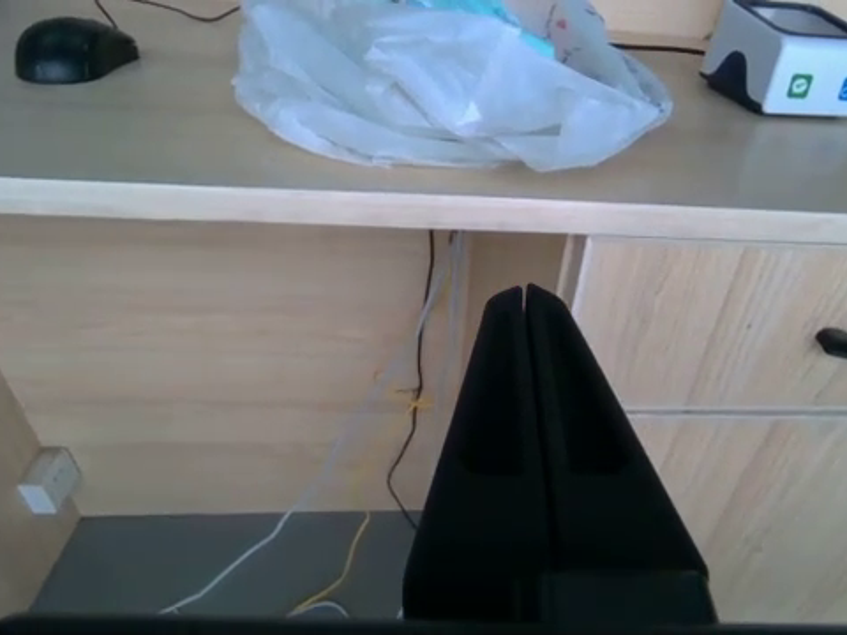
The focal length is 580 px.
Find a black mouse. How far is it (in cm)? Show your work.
Location: (73, 50)
Edge pixels: (16, 51), (136, 51)
Size in pixels = 136 − 16 = 120 px
Actual size ≈ 8.5 cm
Distance = focal length × actual size ÷ size in pixels = 580 × 8.5 ÷ 120 = 41.1 cm
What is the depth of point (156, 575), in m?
1.045
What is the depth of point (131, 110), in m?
0.368
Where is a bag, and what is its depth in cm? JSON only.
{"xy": [383, 82], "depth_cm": 24.2}
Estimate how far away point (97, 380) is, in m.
0.941
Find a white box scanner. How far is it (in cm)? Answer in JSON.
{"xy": [791, 62], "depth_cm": 41.8}
